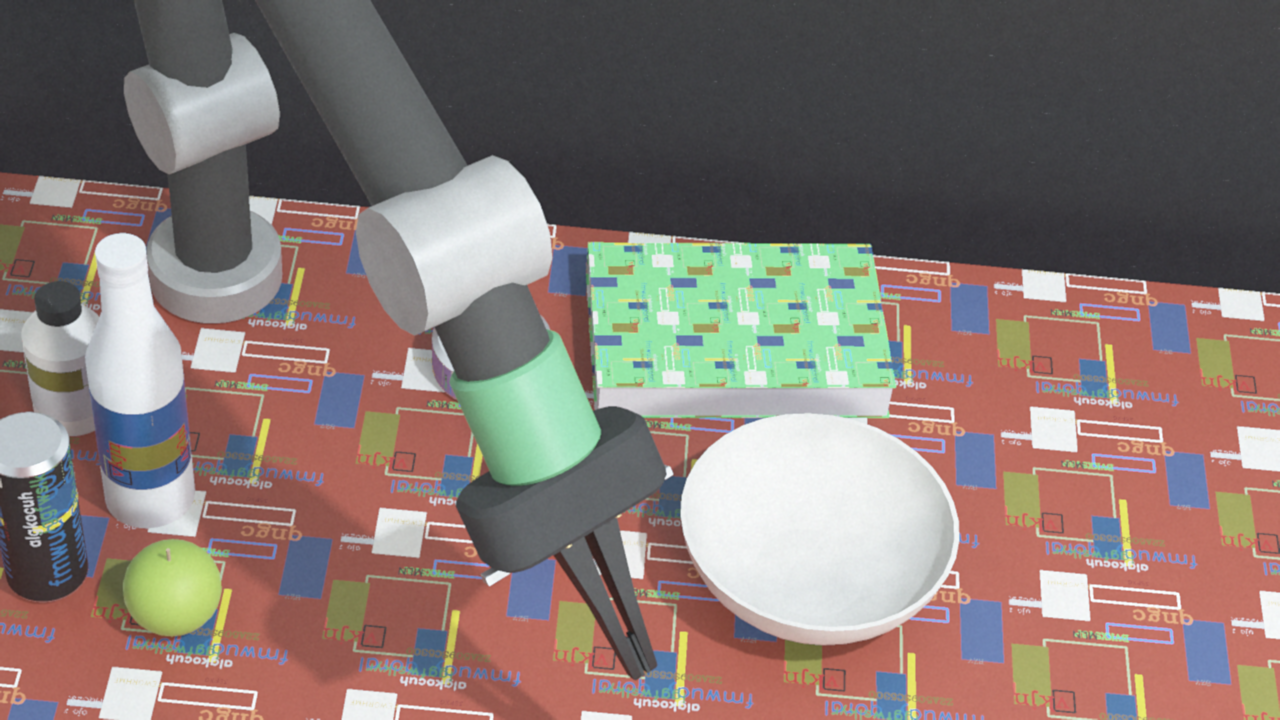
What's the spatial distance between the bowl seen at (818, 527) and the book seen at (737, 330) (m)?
0.17
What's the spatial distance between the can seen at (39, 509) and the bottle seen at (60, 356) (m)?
0.15
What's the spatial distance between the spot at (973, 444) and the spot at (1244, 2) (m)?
0.45
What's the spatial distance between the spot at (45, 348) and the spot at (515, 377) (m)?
0.45
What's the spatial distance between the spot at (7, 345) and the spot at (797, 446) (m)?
0.57
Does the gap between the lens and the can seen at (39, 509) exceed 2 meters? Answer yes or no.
No
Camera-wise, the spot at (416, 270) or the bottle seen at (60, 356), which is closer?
spot at (416, 270)
